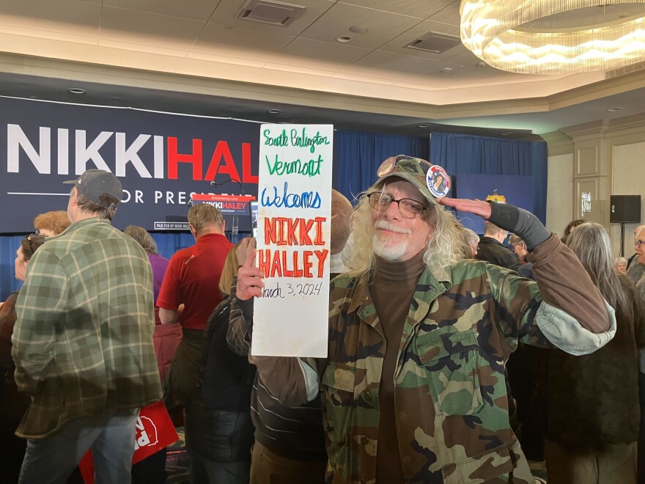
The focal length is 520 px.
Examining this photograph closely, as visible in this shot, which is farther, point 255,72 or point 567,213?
point 567,213

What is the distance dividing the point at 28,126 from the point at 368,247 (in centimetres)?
480

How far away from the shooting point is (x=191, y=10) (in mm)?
4230

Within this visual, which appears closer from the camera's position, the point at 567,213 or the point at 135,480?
the point at 135,480

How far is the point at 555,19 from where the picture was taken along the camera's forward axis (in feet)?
14.1

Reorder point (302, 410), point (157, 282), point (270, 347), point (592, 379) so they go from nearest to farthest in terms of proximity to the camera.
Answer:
point (270, 347)
point (302, 410)
point (592, 379)
point (157, 282)

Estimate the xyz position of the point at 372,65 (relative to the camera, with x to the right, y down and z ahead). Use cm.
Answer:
(55, -194, 571)

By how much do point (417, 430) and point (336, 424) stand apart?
0.21 meters

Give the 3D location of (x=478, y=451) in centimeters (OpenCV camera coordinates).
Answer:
(36, 48, 118)

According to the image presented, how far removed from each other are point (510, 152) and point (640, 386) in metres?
5.63

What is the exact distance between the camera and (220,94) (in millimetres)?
5473

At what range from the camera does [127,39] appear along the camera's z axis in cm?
488

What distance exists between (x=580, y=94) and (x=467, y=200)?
5.45 metres

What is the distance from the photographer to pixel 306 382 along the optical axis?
1312 millimetres

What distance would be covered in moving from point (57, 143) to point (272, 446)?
460cm

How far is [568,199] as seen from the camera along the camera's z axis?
760 cm

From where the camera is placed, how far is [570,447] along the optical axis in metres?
2.08

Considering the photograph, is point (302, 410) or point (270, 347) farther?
point (302, 410)

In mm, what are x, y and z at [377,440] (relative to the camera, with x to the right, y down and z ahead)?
(129, 467, 1226)

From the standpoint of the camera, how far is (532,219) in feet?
3.93

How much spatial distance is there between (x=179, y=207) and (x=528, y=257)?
4.95m

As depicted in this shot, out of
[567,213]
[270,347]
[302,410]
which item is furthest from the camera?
[567,213]

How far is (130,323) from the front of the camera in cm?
187
